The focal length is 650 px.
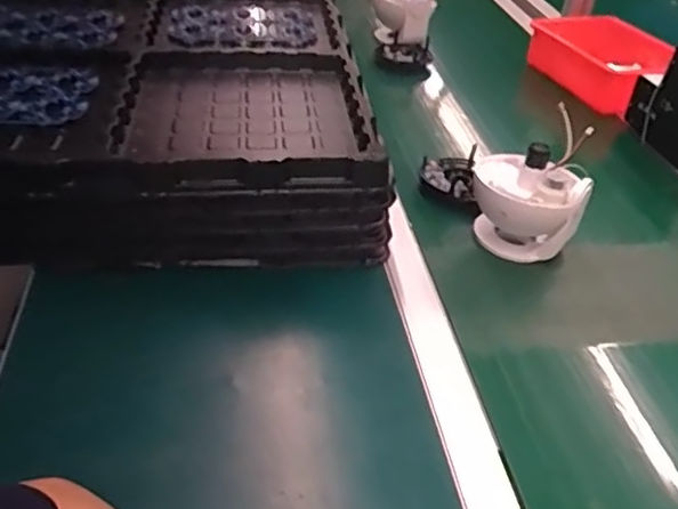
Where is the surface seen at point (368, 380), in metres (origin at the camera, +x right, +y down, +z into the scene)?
(0.024, 0.106, 0.547)

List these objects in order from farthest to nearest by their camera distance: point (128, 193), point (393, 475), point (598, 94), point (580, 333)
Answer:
point (598, 94) > point (580, 333) > point (128, 193) > point (393, 475)

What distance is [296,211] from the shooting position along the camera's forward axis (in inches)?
24.50

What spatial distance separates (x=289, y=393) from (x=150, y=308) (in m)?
0.196

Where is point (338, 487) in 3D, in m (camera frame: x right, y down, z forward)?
(0.000, 0.169, 0.473)

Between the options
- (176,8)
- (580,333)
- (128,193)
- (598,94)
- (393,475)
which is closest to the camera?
(393,475)

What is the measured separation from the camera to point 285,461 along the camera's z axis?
0.483 meters

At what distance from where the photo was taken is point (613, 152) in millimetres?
1005

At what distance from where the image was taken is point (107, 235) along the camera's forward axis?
62.0 centimetres

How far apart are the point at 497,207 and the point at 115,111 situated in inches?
16.01

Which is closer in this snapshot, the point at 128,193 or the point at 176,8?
the point at 128,193

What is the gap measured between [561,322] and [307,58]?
44.7cm

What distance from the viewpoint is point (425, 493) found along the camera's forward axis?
47.0cm

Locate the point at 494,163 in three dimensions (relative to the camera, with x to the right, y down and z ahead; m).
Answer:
(0.174, -0.101, 0.729)

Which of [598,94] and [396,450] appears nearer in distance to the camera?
[396,450]

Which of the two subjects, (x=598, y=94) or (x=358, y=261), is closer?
(x=358, y=261)

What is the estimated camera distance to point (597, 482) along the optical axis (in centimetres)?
48.0

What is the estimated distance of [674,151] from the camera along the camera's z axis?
2.890 ft

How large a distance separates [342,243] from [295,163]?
104mm

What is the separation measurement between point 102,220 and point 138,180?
0.197 ft

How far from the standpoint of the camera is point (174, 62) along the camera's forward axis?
0.799 m

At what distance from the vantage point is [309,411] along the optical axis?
523mm

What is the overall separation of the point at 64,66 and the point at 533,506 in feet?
2.198
